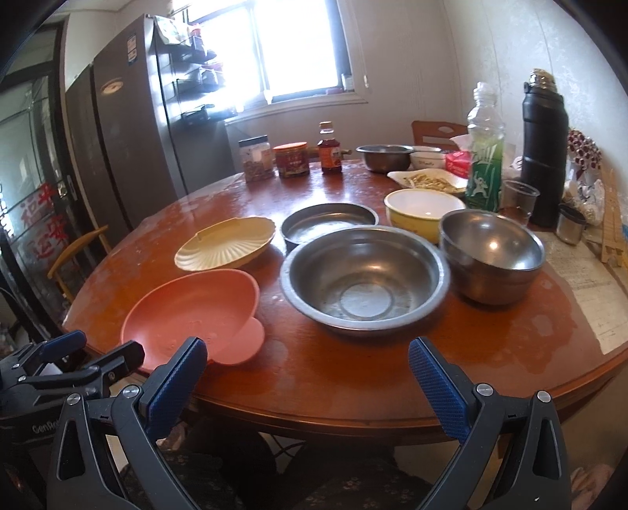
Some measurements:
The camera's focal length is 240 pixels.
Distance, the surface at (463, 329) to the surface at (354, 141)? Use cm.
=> 144.2
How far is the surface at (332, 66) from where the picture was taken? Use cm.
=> 113.6
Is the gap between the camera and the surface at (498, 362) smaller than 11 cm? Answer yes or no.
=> no
